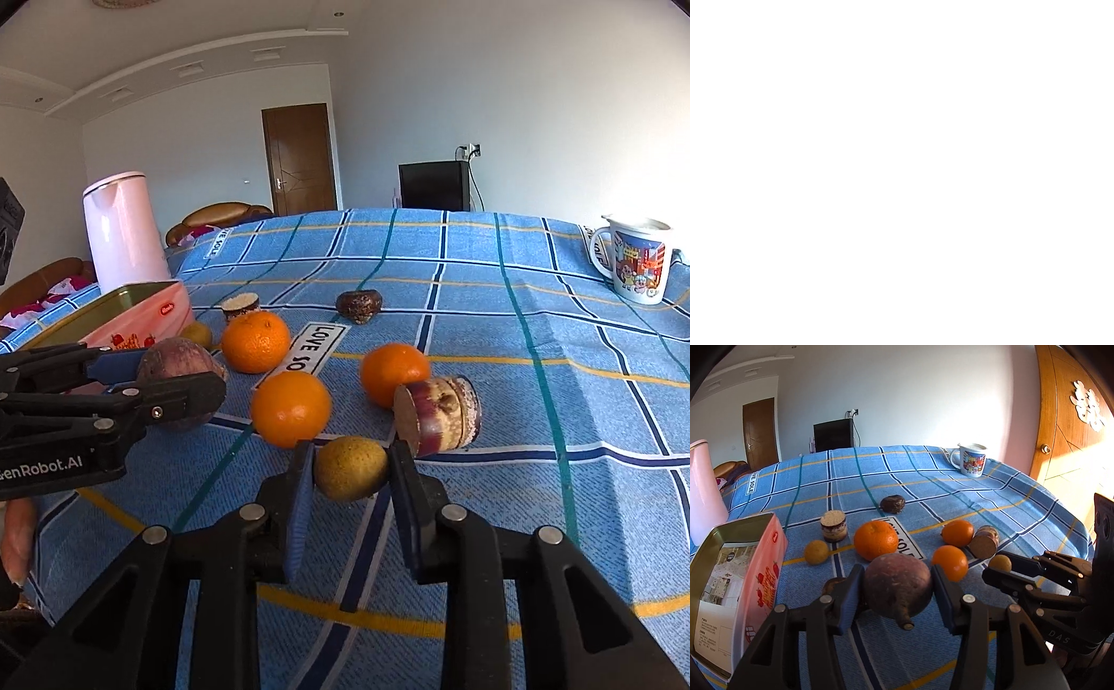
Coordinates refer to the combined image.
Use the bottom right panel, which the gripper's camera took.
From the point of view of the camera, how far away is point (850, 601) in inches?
3.21

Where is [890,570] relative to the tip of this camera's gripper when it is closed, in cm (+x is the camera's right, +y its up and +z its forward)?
(-0.4, 0.8, -3.4)

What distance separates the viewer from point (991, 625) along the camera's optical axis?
0.201 ft

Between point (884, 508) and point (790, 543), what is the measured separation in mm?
149

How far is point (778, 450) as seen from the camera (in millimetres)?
3006

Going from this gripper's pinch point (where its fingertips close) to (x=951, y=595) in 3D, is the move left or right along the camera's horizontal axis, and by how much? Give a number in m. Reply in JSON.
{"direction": "right", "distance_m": 0.030}

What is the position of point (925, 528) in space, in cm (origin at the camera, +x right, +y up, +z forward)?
(4.0, -0.3, 22.6)

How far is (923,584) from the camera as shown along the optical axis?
0.096m

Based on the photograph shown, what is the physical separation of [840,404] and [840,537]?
203.3 centimetres

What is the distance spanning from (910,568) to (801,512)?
0.233 meters

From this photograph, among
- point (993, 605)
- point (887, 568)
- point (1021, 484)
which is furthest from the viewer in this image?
point (1021, 484)

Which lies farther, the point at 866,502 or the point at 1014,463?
the point at 1014,463

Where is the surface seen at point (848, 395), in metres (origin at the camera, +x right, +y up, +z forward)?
(-0.553, 1.483, 1.328)

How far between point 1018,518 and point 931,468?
0.956 ft

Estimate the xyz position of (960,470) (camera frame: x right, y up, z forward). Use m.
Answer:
(0.209, 0.183, 0.483)

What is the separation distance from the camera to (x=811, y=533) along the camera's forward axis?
0.674 ft

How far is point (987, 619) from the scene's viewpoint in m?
0.059

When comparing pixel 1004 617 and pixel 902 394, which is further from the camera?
pixel 902 394

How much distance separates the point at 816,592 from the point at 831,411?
2249 millimetres

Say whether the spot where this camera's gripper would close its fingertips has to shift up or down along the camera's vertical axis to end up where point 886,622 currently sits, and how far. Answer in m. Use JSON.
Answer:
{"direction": "down", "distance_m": 0.044}

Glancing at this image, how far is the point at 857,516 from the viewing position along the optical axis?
24.1 centimetres

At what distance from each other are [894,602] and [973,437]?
1268mm

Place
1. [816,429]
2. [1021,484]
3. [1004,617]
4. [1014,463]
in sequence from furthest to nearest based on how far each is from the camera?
[816,429] > [1014,463] > [1021,484] > [1004,617]

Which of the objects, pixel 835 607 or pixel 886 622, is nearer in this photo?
pixel 835 607

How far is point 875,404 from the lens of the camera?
125.2cm

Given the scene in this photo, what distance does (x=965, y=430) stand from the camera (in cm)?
98.0

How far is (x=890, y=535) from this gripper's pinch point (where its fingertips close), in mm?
43
